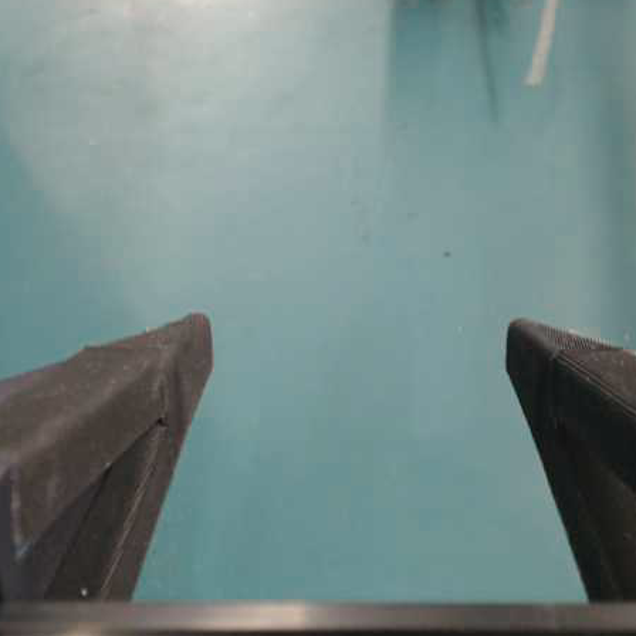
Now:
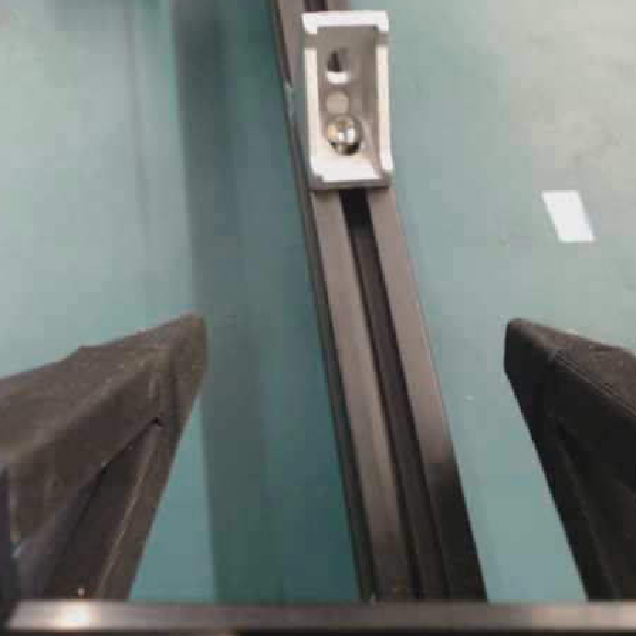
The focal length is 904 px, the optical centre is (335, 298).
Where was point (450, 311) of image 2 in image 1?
out of view
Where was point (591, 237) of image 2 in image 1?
out of view
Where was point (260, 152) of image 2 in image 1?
out of view
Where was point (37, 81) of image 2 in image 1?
[557, 49]
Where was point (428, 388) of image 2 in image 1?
out of view
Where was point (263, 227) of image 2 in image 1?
out of view
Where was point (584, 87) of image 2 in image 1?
out of view
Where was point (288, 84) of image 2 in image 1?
out of view
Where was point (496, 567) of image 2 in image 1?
out of view
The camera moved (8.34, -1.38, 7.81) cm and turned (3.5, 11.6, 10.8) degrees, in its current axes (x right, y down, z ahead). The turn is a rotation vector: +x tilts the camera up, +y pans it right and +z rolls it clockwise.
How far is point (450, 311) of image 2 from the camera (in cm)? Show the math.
Same point in image 1: out of view, so can't triangulate
Estimated depth ≈ 23.5 cm
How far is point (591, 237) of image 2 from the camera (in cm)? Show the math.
Same point in image 1: out of view, so can't triangulate
Estimated depth ≈ 25.3 cm
